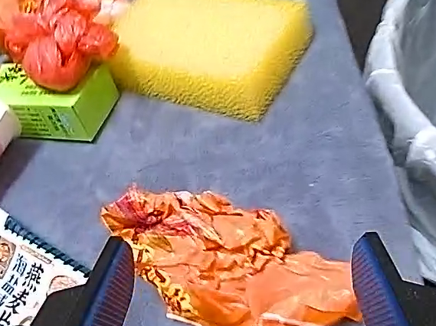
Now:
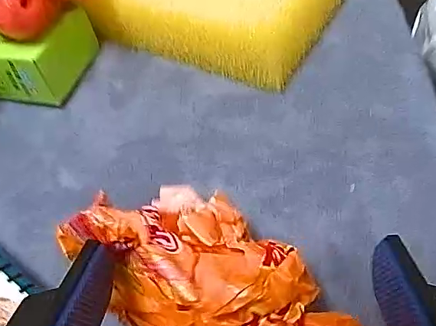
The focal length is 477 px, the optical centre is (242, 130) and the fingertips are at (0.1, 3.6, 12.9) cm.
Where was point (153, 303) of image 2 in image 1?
[178, 255]
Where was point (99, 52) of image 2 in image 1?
[119, 99]
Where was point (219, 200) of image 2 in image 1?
[217, 194]
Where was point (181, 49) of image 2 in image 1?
[183, 94]
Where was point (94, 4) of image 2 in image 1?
[115, 62]
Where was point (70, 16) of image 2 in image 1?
[96, 72]
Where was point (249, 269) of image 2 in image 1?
[246, 223]
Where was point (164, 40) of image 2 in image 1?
[170, 88]
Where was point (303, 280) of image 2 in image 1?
[281, 230]
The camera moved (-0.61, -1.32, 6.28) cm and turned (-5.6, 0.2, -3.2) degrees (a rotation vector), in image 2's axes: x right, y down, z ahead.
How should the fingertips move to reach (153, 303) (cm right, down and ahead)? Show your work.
Same point in image 1: (178, 255)
Lens distortion: large, but it mostly cancels out here
Without the rotation = (178, 255) rotated by (5.6, -0.2, 3.2) degrees = (172, 203)
Parallax in y = 203 − 303 = -100 px
Pixels from centre = 203 − 130 = 73 px
Depth = (focal length × move down − pixels from centre × move ahead) ÷ parallax = (477 × (-1.32) − 73 × 6.28) ÷ (-100) = (-629.64 − 458.44) ÷ (-100) = -1088.08 ÷ (-100) = 10.9 cm
Right of the camera ≈ -2.2 cm
Down from the camera ≈ 4.2 cm
Offset = (right, down, depth) − fingertips = (-2.2, 4.2, 10.9) − (0.1, 3.6, 12.9) = (-2.3, 0.6, -2.0) cm
Between the fingers? maybe
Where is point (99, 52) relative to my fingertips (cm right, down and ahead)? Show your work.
Same point in image 1: (119, 99)
Lens distortion: too large to triangulate
Depth by eye ≈ 21.7 cm
Right of the camera ≈ -6.8 cm
Down from the camera ≈ -3.7 cm
Offset = (right, down, depth) − fingertips = (-6.8, -3.7, 21.7) − (0.1, 3.6, 12.9) = (-6.9, -7.3, 8.8) cm
Between the fingers? no
